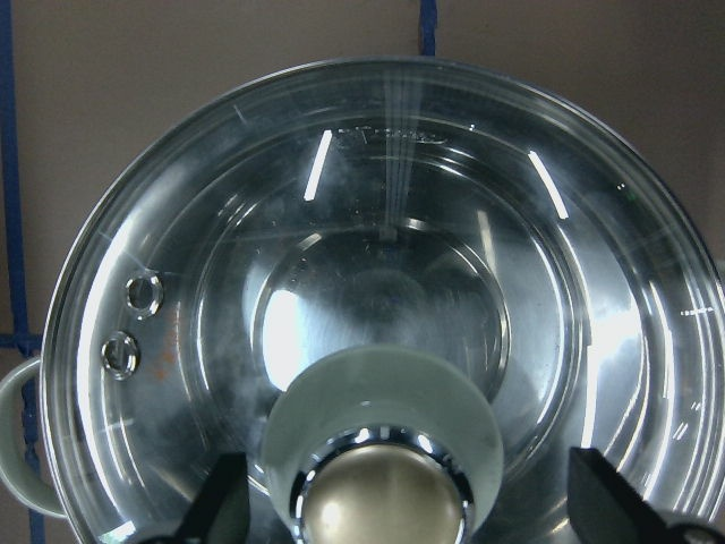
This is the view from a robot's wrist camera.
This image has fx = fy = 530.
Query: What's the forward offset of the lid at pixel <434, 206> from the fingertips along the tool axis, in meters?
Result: 0.11 meters
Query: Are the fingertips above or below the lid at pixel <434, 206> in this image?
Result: below
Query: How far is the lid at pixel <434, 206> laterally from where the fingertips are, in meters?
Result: 0.02 meters right
